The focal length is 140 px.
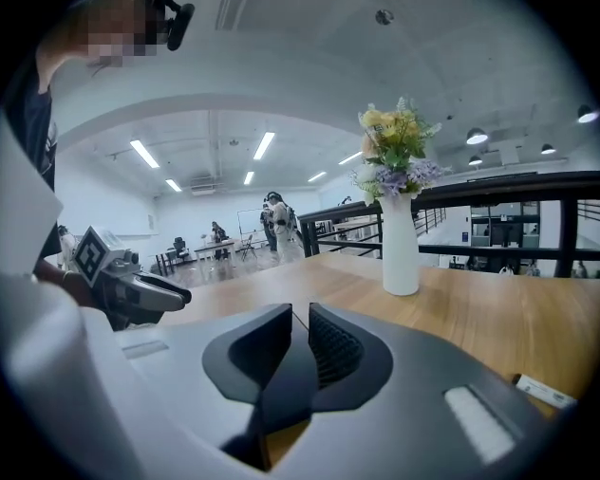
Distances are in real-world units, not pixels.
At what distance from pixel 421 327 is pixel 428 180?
0.267 m

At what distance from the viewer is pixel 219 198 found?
192.05 inches

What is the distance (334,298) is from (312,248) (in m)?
0.856

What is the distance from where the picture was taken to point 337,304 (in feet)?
1.069

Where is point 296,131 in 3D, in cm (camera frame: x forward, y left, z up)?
(292.0, 8.1, 259.6)

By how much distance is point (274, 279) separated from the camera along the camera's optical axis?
0.557 meters

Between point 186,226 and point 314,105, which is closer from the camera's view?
point 314,105

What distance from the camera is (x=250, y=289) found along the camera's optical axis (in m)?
0.484

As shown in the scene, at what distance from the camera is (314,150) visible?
12.522 feet

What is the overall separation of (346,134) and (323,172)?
187.7 cm

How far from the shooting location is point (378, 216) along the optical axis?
1875 millimetres

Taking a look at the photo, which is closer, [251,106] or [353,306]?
[353,306]

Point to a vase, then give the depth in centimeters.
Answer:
(400,254), 29.1 centimeters

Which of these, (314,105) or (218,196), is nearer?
(314,105)

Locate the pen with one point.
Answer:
[541,390]

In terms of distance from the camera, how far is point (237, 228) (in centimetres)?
509.1

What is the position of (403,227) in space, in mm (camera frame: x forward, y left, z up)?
(281, -231, 27)

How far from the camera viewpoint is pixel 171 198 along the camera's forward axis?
13.950 ft

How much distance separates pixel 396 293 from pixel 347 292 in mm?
124
